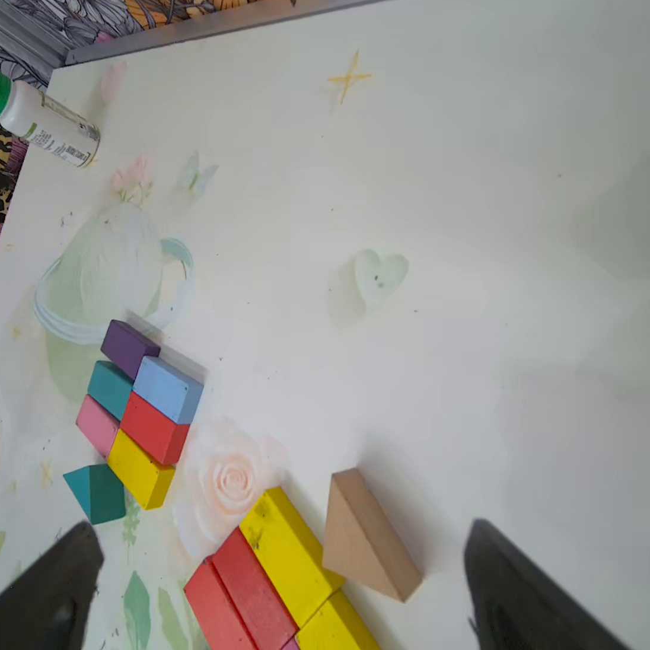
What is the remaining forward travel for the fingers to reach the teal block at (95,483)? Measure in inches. Approx. 6.3 in
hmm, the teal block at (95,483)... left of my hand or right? Left
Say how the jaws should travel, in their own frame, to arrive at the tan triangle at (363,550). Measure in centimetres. 3.7 cm right, 8.5 cm down and 5.5 cm forward
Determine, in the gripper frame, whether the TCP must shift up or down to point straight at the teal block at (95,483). Down
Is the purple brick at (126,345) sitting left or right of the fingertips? Left
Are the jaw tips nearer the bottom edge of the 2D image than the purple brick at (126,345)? Yes
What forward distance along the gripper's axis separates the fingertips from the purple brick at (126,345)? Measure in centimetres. Approx. 22.7 cm
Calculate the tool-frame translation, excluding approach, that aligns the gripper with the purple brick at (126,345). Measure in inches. 5.2 in left and 3.5 in down
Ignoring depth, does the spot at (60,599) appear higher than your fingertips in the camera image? No
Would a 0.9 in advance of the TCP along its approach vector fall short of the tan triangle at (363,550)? Yes
